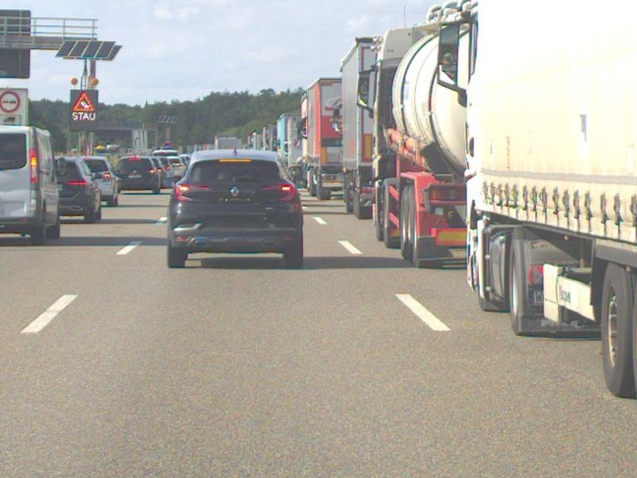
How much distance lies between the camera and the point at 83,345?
71.1 ft

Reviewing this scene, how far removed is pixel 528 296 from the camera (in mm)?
23292

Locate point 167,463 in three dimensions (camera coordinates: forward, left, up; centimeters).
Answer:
(1346, 74, -109)

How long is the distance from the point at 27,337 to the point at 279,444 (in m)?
8.53

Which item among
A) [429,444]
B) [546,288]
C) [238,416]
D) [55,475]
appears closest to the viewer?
[55,475]

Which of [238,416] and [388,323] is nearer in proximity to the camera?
[238,416]

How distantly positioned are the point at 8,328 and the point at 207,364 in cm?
451

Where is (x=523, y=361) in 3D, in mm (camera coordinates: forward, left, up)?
(19815, -1473, -871)

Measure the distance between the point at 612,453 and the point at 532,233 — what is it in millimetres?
10285

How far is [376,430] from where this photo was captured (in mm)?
15176

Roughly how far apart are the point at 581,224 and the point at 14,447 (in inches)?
230

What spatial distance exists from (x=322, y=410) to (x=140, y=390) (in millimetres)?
1870

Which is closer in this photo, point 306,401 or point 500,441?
point 500,441

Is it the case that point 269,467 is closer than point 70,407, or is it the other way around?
point 269,467

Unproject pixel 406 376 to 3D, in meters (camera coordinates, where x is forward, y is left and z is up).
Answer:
(18.64, -0.60, -0.92)

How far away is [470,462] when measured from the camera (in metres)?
13.5

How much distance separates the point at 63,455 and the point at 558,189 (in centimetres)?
744

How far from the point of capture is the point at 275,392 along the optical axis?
17.4m

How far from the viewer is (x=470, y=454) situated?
45.7ft

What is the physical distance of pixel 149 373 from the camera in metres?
18.8

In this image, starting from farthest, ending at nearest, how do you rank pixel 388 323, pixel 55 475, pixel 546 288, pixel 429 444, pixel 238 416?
1. pixel 388 323
2. pixel 546 288
3. pixel 238 416
4. pixel 429 444
5. pixel 55 475

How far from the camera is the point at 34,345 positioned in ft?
70.3

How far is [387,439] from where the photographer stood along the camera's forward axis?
1457cm
